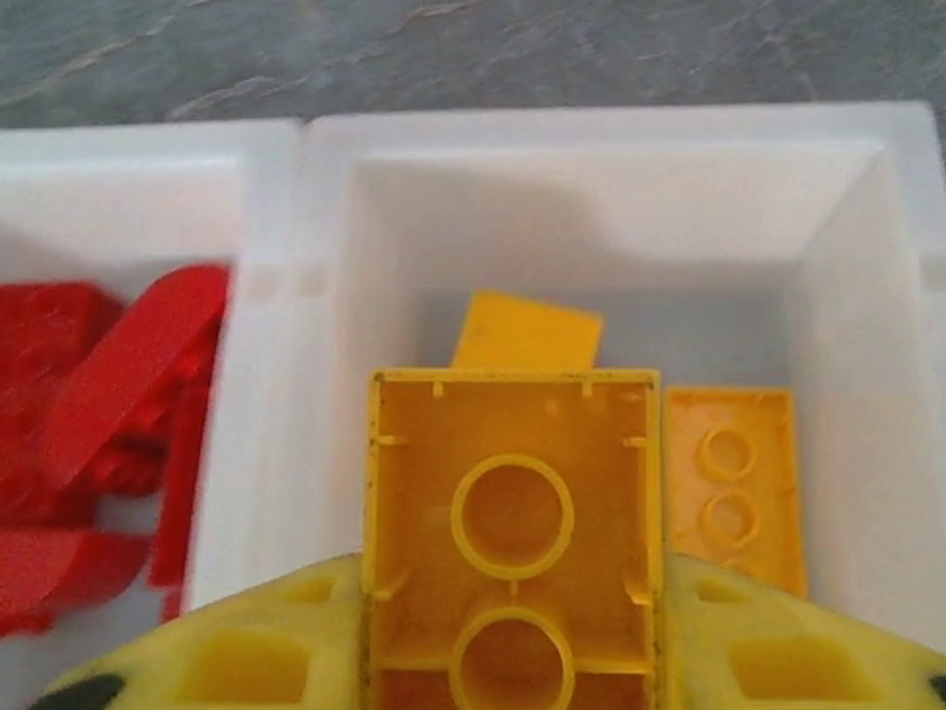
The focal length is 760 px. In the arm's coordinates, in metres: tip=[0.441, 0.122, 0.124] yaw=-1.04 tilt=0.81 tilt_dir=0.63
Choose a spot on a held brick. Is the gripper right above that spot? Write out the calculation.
Held brick: pixel (514, 588)
Spot straight below the gripper: (524, 594)
Gap right in the picture ≈ 0.001 m
Gap up in the picture ≈ 0.001 m
Picture right, in the arm's axes = (cos(yaw), sin(yaw)) = (cos(-1.04), sin(-1.04)) = (0.506, -0.862)
Picture up, in the arm's axes = (-sin(yaw), cos(yaw)) = (0.862, 0.506)
Move = gap right · picture right + gap up · picture up = 0.001 · (0.506, -0.862) + 0.001 · (0.862, 0.506) = (0.001, 0.000) m
Target = tip + move = (0.441, 0.122) + (0.001, 0.000) = (0.442, 0.122) m
Length of the move = √(0.001² + 0.000²) = 0.001 m
Lined up (within 0.02 m)? 0.001 < 0.02, so yes
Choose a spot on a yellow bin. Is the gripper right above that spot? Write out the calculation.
Yellow bin: pixel (894, 265)
Spot straight below the gripper: (524, 594)
Gap right in the picture ≈ 0.064 m
Gap up in the picture ≈ 0.055 m
Picture right, in the arm's axes = (cos(yaw), sin(yaw)) = (cos(-1.04), sin(-1.04)) = (0.506, -0.862)
Picture up, in the arm's axes = (-sin(yaw), cos(yaw)) = (0.862, 0.506)
Move = gap right · picture right + gap up · picture up = 0.064 · (0.506, -0.862) + 0.055 · (0.862, 0.506) = (0.080, -0.027) m
Target = tip + move = (0.441, 0.122) + (0.080, -0.027) = (0.521, 0.095) m
Length of the move = √(0.080² + (-0.027)²) = 0.084 m
Lined up (within 0.02 m)? 0.084 ≥ 0.02, so no
